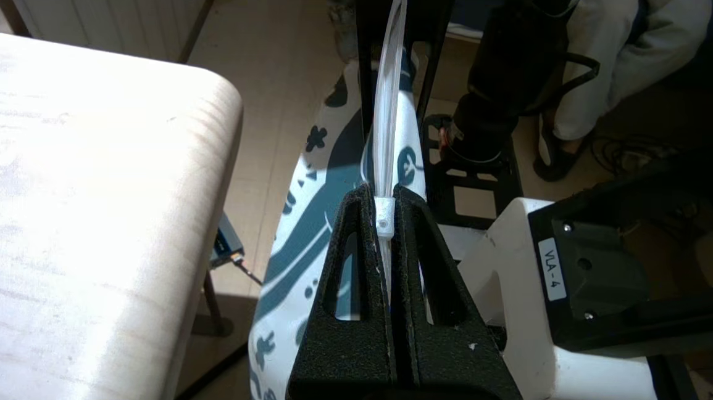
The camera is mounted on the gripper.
<question>Quick one: depth of the bag at (302, 231)?</question>
<answer>approximately 0.171 meters</answer>
<question>What's the range from the camera to pixel (706, 386)?</question>
<answer>approximately 1.177 meters</answer>
<question>In this picture, how far from the camera is pixel (350, 174)?</question>
<answer>approximately 0.170 meters</answer>
<question>Distance of pixel (634, 36) from the lens?</question>
<answer>approximately 1.313 meters</answer>
<question>In this picture, how far from the camera is pixel (412, 53)?</question>
<answer>approximately 0.159 meters</answer>
<question>Report the depth value at pixel (249, 150).</question>
<answer>approximately 1.294 meters</answer>
<question>Find the distance between pixel (616, 393) and the camera.</question>
<answer>approximately 0.225 meters</answer>
<question>Let me know the depth of pixel (221, 140).</question>
<answer>approximately 0.349 meters</answer>
